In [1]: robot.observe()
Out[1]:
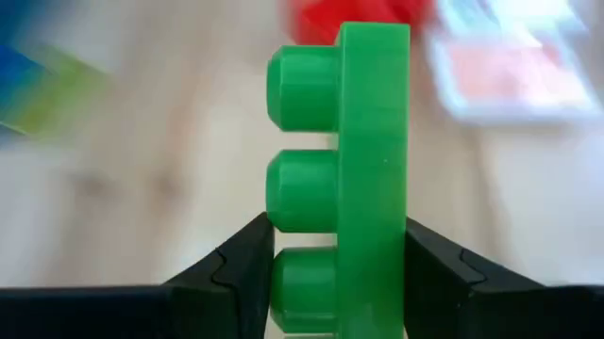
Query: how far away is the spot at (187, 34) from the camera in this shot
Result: ~24.2 centimetres
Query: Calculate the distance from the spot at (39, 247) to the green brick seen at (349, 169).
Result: ~19.9 centimetres
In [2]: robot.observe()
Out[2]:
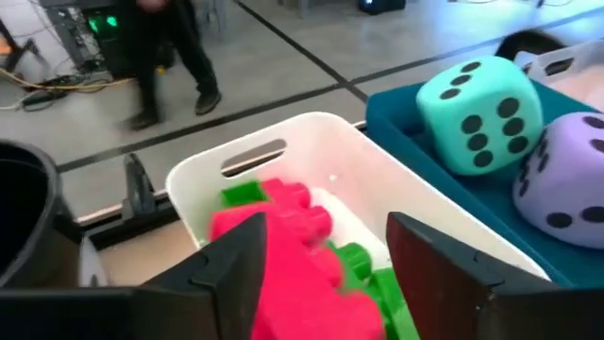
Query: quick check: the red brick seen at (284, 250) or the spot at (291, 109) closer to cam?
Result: the red brick seen at (284, 250)
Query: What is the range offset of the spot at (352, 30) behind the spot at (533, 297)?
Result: ~288.9 centimetres
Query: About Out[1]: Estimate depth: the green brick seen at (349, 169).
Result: ~8.3 centimetres
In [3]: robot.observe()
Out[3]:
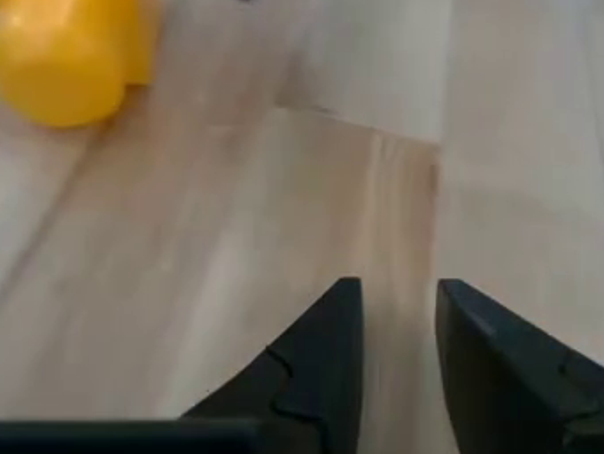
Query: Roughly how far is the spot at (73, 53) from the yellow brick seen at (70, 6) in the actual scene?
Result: ~1.0 centimetres
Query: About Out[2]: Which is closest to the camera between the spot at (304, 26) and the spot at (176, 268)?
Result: the spot at (176, 268)
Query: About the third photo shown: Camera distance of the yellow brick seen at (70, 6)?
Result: ~11.6 centimetres
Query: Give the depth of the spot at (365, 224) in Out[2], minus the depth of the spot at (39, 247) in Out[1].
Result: 7.9 centimetres
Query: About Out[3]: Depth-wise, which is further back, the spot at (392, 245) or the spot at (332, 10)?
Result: the spot at (332, 10)
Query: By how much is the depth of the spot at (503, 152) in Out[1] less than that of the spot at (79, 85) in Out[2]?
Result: 203.2 centimetres
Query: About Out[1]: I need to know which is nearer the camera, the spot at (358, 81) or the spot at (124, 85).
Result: the spot at (358, 81)
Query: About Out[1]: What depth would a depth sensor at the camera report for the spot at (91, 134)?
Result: ~20.8 centimetres
